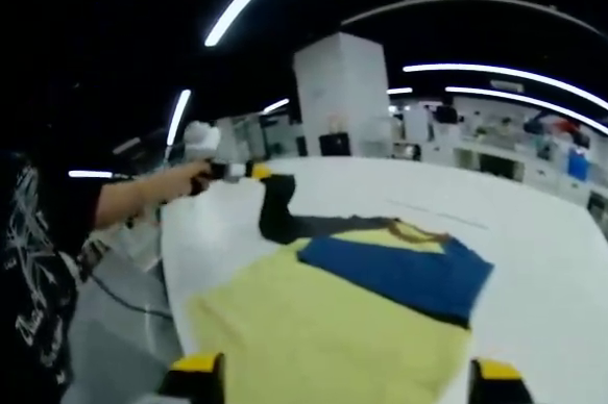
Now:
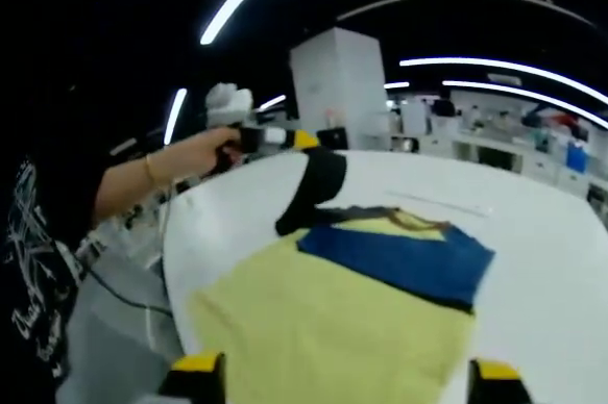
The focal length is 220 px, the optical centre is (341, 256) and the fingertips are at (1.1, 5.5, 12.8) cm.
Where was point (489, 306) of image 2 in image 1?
[486, 320]
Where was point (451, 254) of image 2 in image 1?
[449, 267]
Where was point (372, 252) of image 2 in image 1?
[371, 264]
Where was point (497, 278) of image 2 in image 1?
[496, 291]
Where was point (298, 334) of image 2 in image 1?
[296, 344]
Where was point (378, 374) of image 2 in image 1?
[373, 386]
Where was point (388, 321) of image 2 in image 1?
[384, 334]
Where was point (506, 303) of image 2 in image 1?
[503, 317]
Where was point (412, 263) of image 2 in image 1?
[410, 276]
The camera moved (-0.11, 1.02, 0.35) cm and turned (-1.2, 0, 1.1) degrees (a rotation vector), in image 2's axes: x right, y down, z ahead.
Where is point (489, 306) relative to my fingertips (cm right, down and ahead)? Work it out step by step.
In image 1: (486, 320)
Lens distortion: too large to triangulate
Estimated depth ≈ 22.3 cm
Right of the camera ≈ 18.4 cm
Down from the camera ≈ 6.3 cm
Offset = (right, down, depth) - fingertips = (18.4, 6.3, 22.3) - (1.1, 5.5, 12.8) = (17.3, 0.8, 9.5) cm
Between the fingers? no
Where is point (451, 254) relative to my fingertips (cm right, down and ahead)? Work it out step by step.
In image 1: (449, 267)
Lens distortion: small
Without the rotation = (449, 267) rotated by (1.2, 0, -1.1) degrees = (449, 260)
Disparity in y = 260 - 254 = 6 px, too small to triangulate
Estimated depth ≈ 31.2 cm
Right of the camera ≈ 17.0 cm
Down from the camera ≈ -0.3 cm
Offset = (right, down, depth) - fingertips = (17.0, -0.3, 31.2) - (1.1, 5.5, 12.8) = (15.9, -5.8, 18.4) cm
Between the fingers? no
